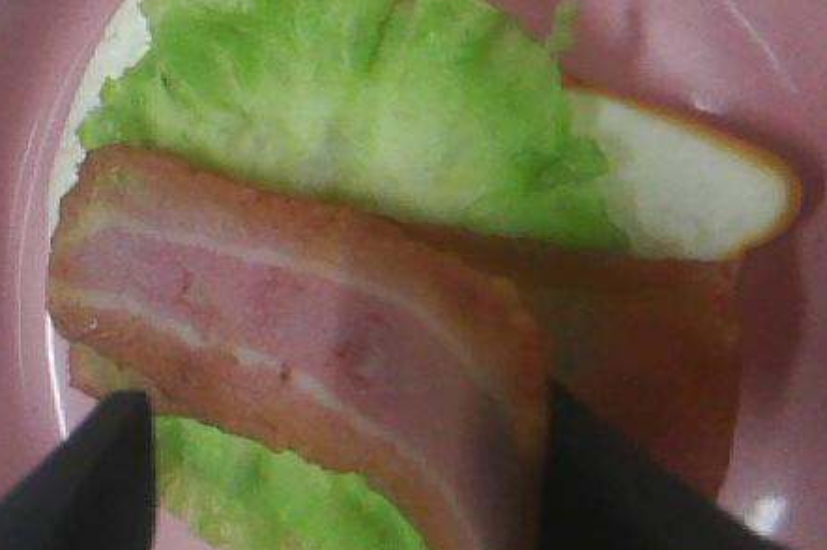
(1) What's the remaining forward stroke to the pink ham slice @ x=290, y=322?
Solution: The pink ham slice @ x=290, y=322: 1.4 in.
